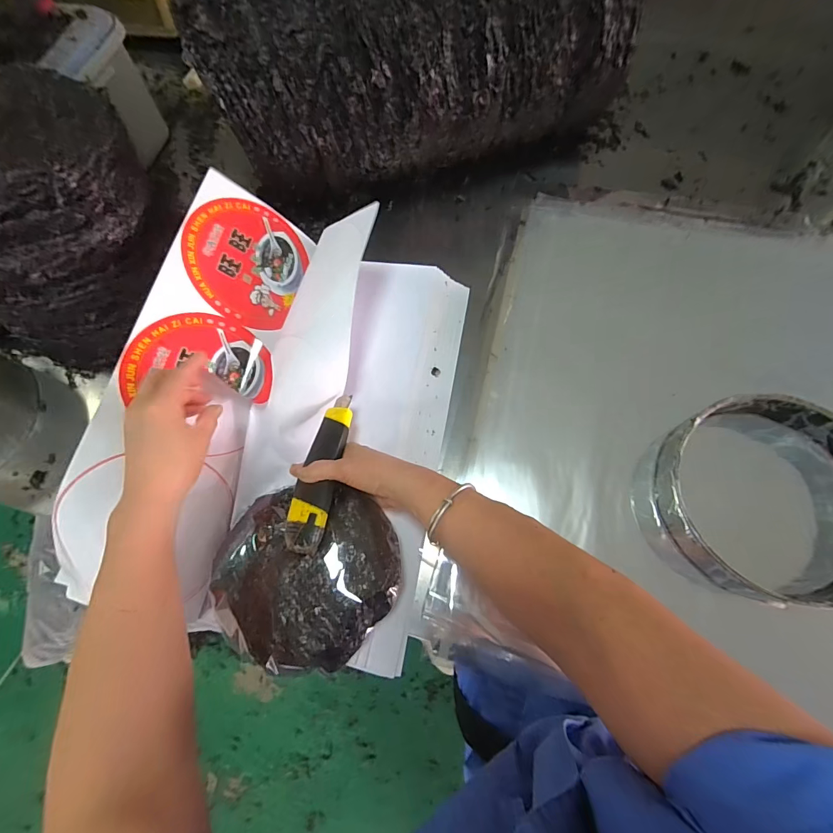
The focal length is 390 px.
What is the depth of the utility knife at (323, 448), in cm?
38.0
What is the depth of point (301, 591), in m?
0.343
